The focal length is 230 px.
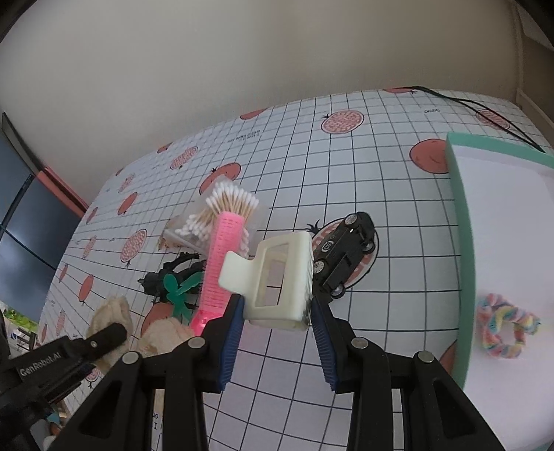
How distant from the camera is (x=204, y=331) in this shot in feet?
0.272

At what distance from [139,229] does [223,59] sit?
413 mm

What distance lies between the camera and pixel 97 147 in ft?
2.332

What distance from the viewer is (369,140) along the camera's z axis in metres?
0.254

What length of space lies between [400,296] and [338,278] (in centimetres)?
5.0

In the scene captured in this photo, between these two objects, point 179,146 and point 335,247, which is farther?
point 179,146

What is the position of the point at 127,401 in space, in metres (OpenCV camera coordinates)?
(-0.045, 0.051, 0.040)

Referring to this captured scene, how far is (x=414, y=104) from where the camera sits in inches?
10.64

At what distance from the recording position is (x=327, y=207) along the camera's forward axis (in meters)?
0.216

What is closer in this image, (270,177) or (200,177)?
(270,177)

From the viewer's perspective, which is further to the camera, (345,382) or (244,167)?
(244,167)

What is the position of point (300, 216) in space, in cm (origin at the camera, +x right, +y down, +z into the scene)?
(2.3, -0.9, 22.3)

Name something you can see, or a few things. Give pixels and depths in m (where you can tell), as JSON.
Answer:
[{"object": "green clip", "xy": [177, 290], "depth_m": 0.187}, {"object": "pink comb", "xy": [219, 260]}, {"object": "black clip", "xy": [160, 275], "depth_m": 0.208}, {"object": "black cable", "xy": [492, 116]}, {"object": "black toy car", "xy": [344, 250], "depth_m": 0.156}, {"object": "green-rimmed white tray", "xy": [462, 215], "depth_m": 0.139}]

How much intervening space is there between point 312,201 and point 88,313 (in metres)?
0.417

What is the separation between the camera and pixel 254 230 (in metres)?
0.228

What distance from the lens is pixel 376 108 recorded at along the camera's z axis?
29.3 centimetres

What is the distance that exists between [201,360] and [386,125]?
32.2 cm

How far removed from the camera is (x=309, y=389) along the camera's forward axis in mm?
126
